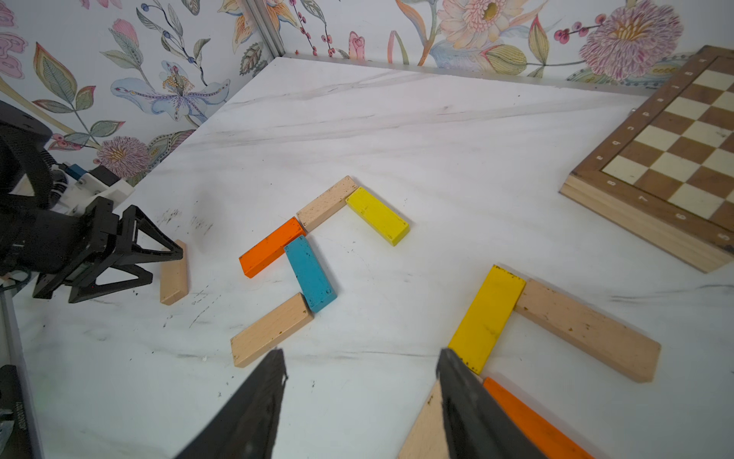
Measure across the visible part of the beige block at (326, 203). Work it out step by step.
Real size ≈ 8.8 cm
Edge pixels: (301, 223), (354, 183)
Apparent size = √((354 − 301)² + (223 − 183)²) = 66 px
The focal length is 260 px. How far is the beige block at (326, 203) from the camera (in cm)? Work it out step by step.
Depth = focal length × real size ÷ apparent size = 260 × 8.8 ÷ 66 = 34.7 cm
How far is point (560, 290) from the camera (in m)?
0.237
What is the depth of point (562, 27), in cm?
36.0
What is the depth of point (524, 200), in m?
0.291
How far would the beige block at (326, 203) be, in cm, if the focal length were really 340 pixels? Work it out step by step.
Depth = focal length × real size ÷ apparent size = 340 × 8.8 ÷ 66 = 45.3 cm
